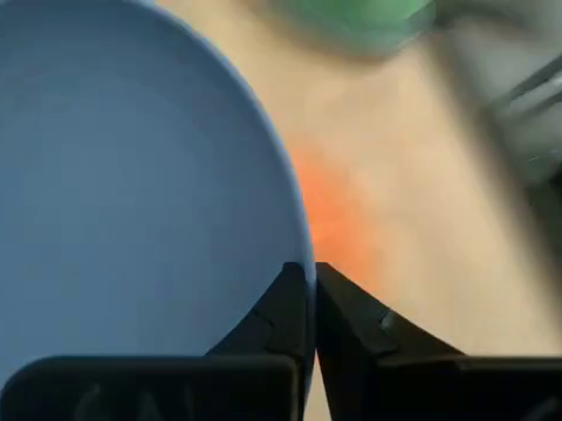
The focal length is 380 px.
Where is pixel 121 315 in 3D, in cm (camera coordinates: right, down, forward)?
(-6.1, 4.0, 14.1)

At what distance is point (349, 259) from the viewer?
0.284 m

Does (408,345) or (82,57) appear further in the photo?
(82,57)

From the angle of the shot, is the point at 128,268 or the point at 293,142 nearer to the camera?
the point at 128,268

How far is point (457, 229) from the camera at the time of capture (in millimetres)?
364

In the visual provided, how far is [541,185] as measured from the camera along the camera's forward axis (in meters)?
2.133

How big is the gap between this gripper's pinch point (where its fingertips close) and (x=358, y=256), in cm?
18.8

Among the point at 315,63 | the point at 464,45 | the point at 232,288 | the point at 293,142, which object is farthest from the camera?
the point at 464,45

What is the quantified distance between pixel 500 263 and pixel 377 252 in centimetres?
15.0

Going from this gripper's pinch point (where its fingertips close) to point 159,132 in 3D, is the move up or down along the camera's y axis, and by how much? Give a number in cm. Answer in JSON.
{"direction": "up", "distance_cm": 4.8}

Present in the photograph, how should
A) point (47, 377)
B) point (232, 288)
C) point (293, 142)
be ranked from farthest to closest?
1. point (293, 142)
2. point (232, 288)
3. point (47, 377)

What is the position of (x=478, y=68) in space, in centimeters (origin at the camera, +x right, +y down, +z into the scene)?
(124.3, -89.7, 243.3)

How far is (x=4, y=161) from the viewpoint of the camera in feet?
0.503

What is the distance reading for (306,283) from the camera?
9.1cm

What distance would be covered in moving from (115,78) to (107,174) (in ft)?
0.118

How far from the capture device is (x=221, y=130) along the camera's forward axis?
5.02 inches

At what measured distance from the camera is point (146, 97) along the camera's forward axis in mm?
137

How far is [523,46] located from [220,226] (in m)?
3.568

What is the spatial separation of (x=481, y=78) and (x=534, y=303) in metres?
2.433

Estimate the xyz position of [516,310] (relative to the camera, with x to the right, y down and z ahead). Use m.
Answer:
(0.216, 0.092, 0.353)

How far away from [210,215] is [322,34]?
0.321m

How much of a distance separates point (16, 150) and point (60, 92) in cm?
3.2

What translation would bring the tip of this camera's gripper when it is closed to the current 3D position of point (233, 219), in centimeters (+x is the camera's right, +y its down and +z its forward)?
(-2.3, -1.7, 1.8)

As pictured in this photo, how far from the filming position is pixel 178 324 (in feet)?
0.440

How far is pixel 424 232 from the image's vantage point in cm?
34.1

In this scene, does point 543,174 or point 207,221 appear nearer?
point 207,221

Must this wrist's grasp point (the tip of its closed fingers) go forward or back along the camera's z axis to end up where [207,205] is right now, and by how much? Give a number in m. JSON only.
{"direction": "forward", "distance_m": 0.022}
